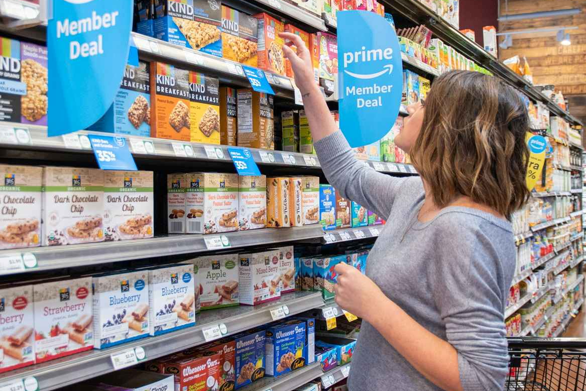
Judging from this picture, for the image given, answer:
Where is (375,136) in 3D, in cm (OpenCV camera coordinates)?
(35, -25, 272)

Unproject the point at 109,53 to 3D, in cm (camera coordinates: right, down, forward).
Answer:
(-42, -32, 144)

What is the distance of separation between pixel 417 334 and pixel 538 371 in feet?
16.2

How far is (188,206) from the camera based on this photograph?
231 centimetres

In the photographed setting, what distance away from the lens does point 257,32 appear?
261 centimetres

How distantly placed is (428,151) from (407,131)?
361 mm

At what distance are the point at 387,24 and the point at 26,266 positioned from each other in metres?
1.81

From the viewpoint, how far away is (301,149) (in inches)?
120

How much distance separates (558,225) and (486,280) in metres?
8.05

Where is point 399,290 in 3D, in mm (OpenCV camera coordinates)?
(260, 230, 1598)

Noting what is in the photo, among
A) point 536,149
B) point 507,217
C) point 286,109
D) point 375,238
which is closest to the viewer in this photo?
point 507,217

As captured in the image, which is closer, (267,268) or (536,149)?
(267,268)

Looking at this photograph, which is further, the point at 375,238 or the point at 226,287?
the point at 375,238

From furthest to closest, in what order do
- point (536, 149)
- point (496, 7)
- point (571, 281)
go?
point (496, 7)
point (571, 281)
point (536, 149)

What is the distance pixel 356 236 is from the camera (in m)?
3.23

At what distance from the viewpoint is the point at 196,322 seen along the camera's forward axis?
7.48ft

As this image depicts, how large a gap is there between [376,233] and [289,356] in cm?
89

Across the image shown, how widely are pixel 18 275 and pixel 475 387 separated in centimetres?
139

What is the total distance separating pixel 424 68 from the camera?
3928 millimetres

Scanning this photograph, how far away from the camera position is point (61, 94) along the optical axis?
150cm

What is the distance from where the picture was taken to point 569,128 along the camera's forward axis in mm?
9877

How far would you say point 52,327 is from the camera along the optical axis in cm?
178

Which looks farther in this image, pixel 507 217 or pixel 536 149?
pixel 536 149
